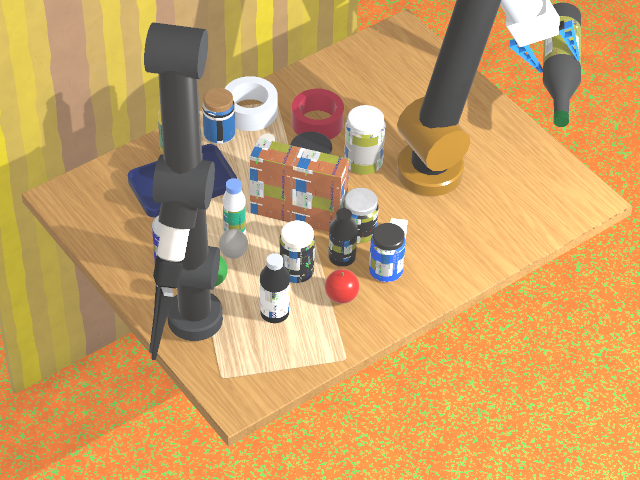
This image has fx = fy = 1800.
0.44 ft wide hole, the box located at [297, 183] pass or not No.
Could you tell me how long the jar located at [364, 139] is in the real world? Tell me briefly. I'd guess 0.5 ft.
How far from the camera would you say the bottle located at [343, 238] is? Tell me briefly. Roughly 11.2 ft.
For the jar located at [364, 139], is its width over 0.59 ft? No.
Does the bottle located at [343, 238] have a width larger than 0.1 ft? Yes.
